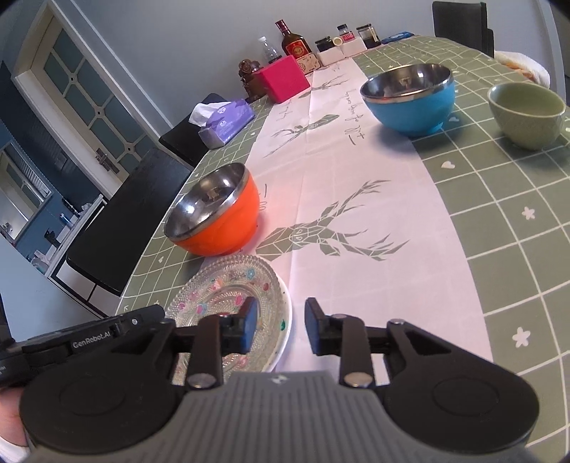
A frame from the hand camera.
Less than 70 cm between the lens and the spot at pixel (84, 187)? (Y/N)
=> N.
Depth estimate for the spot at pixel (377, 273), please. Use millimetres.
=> Somewhere near 201 mm.
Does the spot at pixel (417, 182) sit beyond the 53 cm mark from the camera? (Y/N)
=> N.
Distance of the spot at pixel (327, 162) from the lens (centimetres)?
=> That's 35.5 cm.
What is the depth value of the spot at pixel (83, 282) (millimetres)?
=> The spot at pixel (83, 282) sits about 1440 mm away.
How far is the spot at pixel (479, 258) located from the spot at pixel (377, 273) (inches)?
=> Around 3.3 in, point to point.
